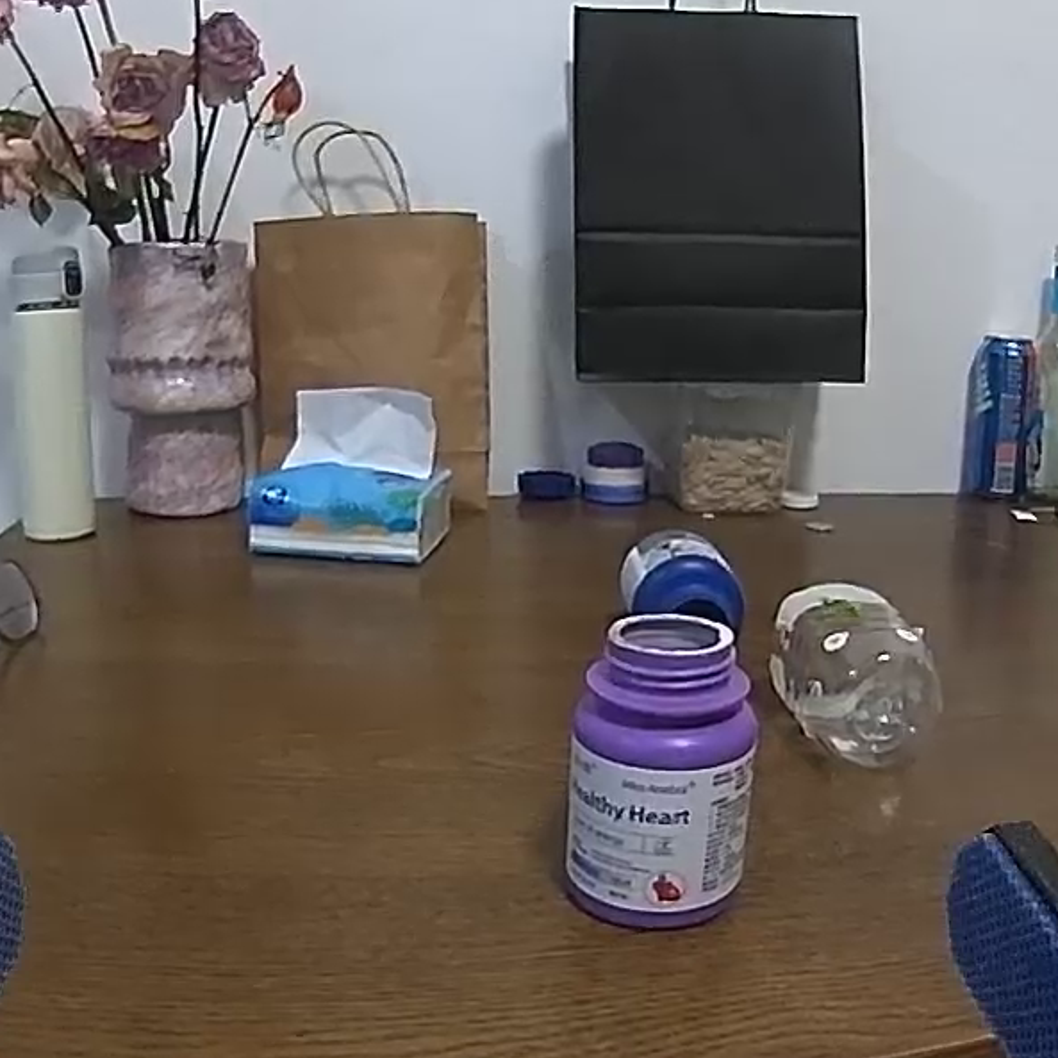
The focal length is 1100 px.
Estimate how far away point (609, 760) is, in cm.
34.7
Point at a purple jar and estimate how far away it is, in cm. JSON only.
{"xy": [662, 737], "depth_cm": 34.2}
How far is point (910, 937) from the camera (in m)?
0.340
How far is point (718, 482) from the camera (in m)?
0.966
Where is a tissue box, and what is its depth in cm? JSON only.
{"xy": [286, 527], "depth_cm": 80.3}
